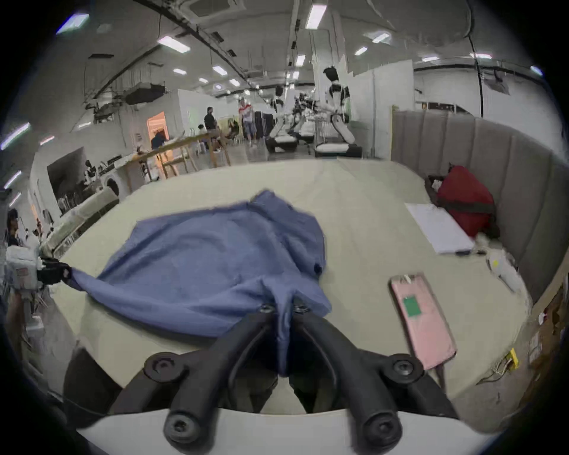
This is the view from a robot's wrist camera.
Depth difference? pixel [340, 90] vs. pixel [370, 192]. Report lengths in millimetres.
1106mm
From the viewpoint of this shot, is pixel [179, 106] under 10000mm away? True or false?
true
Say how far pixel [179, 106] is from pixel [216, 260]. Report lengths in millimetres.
7681mm
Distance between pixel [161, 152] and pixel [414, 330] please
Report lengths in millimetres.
2472mm
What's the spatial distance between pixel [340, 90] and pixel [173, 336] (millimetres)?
2597mm
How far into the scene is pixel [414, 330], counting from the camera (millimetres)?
160mm
